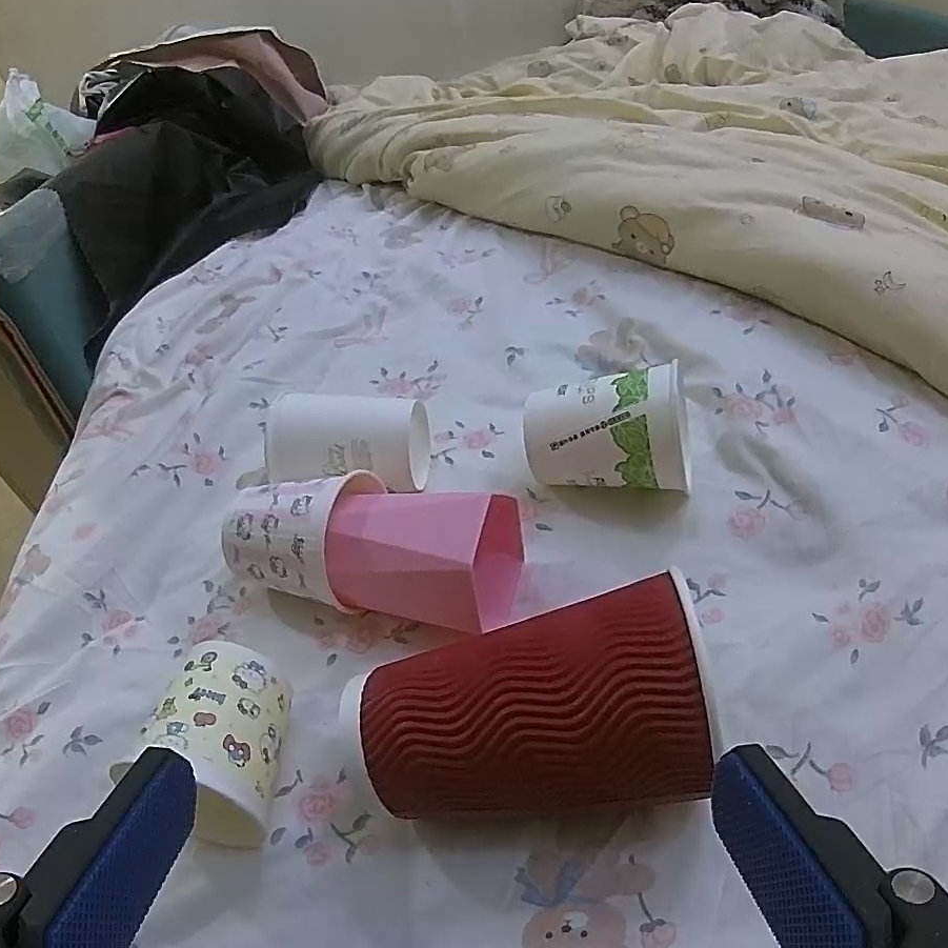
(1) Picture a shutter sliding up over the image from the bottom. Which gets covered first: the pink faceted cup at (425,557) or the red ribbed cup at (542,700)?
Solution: the red ribbed cup
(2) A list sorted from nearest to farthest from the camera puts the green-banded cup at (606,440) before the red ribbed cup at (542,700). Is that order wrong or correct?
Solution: wrong
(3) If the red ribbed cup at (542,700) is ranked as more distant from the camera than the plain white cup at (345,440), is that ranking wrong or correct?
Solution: wrong
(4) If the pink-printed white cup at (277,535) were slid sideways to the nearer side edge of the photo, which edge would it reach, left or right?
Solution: left
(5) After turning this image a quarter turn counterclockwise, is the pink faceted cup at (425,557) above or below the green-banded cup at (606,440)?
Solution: below
